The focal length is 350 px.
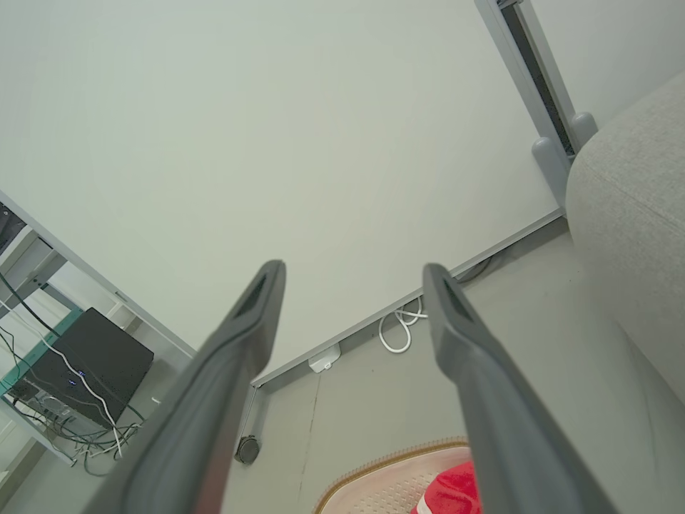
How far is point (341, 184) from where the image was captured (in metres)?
0.707

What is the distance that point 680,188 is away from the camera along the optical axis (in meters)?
0.249

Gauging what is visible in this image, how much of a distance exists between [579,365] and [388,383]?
0.388 m

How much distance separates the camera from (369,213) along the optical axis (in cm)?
73.7

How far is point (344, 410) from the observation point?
813 mm

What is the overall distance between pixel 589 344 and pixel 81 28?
101.0cm

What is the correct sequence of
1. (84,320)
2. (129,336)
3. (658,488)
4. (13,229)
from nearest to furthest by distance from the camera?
(658,488) < (13,229) < (84,320) < (129,336)

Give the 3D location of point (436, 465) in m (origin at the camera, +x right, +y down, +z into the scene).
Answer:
(0.123, 0.276, 0.452)

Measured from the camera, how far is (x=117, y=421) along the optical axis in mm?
1696

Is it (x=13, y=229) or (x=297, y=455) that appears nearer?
(x=297, y=455)

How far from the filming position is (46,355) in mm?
1603

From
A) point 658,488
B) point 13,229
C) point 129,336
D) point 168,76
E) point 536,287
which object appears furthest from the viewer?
point 129,336

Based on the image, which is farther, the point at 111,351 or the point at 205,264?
the point at 111,351

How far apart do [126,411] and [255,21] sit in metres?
1.907

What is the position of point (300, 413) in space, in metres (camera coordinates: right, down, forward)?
(-0.108, 0.405, 0.903)

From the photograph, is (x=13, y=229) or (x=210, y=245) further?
(x=13, y=229)

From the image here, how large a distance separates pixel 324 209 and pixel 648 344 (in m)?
0.567

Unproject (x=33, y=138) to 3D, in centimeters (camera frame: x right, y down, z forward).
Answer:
(-60.9, -23.3, 68.4)

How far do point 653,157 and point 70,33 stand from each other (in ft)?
2.803

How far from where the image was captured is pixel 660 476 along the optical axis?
1.261 feet

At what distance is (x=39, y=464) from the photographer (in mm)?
2039

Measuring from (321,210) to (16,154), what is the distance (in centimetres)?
62.5

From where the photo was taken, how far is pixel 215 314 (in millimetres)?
888
